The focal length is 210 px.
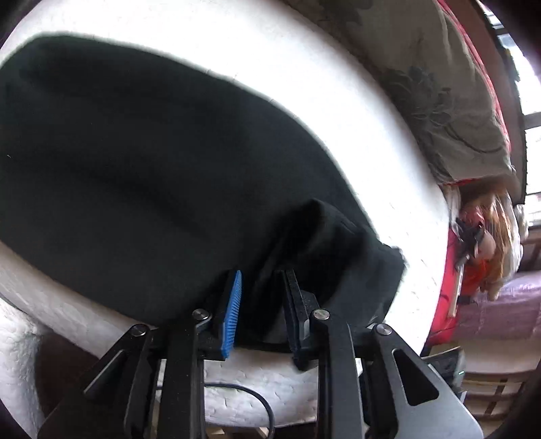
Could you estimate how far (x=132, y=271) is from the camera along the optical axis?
3.74 inches

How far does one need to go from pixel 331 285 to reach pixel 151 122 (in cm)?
14.9

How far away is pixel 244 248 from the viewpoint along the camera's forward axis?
0.411 ft

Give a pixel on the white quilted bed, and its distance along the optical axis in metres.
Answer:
[304, 78], 0.170 metres

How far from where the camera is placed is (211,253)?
11.6 cm

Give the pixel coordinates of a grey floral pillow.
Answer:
(436, 87)

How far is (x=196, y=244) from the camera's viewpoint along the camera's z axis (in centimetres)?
11.3

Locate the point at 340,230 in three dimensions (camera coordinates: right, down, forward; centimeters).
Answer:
(5.3, 0.6, 13.1)

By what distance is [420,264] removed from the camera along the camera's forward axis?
0.921 feet

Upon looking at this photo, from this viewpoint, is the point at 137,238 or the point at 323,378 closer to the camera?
the point at 323,378

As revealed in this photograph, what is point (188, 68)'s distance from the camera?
0.361ft

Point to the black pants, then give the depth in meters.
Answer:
(142, 176), 0.096 meters

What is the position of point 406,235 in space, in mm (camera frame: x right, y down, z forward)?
(214, 20, 253)

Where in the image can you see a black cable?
[249,391]

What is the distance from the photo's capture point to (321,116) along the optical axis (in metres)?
0.171

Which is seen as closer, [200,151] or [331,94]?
[200,151]

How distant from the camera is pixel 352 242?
0.426ft

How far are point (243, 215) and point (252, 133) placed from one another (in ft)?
0.175

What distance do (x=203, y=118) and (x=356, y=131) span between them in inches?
6.74

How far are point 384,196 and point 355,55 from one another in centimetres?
29.6

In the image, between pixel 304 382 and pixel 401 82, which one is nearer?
pixel 304 382
